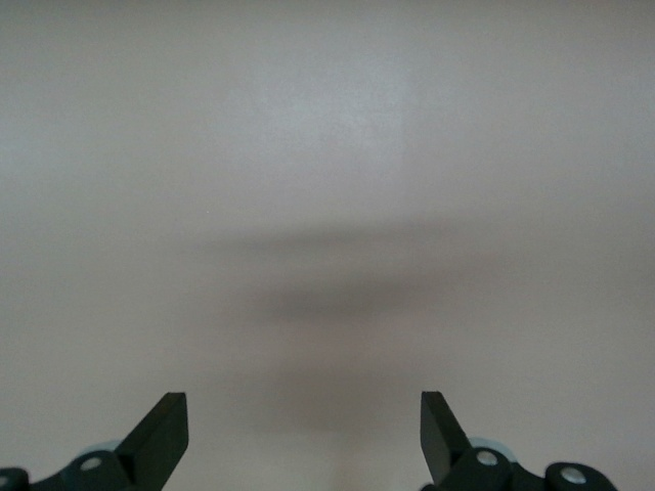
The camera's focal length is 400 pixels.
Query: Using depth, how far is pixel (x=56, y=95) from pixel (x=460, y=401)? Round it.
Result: About 71 cm.
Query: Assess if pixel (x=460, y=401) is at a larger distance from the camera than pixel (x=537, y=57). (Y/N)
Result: Y.
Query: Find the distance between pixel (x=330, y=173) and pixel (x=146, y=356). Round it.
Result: About 39 cm.
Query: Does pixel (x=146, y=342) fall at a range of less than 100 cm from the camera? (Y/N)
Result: Y.
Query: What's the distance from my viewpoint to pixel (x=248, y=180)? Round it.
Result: About 54 cm.
